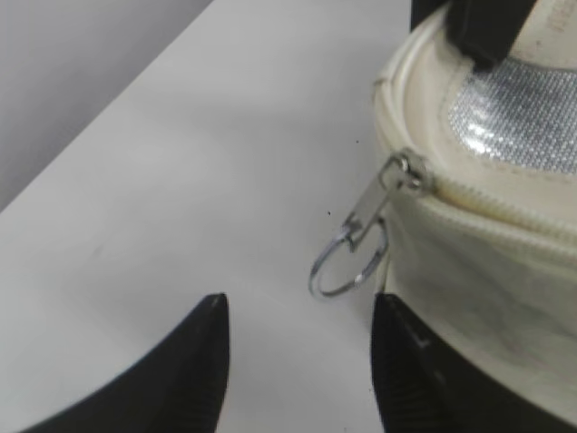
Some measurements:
sensor-to-point (168,213) distance: 21.1 cm
closer: point (208,147) or point (8,276): point (8,276)
depth reading for point (494,419): 6.6 cm
farther from lens, point (121,282) or point (219,349): point (121,282)
camera-to-point (157,173) distance: 22.3 cm
3D distance between point (494,419) and point (157,173): 19.1 cm
